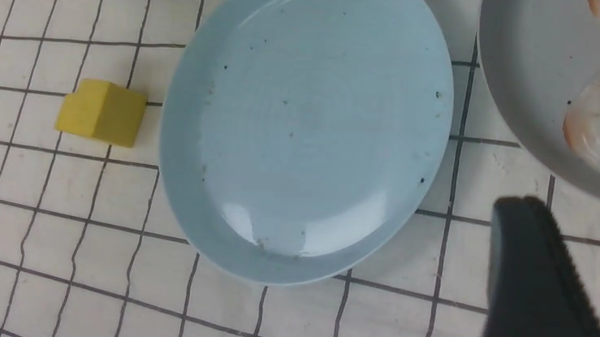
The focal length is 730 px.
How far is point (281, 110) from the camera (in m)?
0.44
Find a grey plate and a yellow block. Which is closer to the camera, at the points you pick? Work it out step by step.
Grey plate: at (546, 45), depth ≈ 37.2 cm
Yellow block: at (101, 110), depth ≈ 46.4 cm
Compare the depths: 37.2 < 46.4
Closer to the camera: grey plate
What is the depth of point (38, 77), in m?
0.56
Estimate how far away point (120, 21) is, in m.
0.54
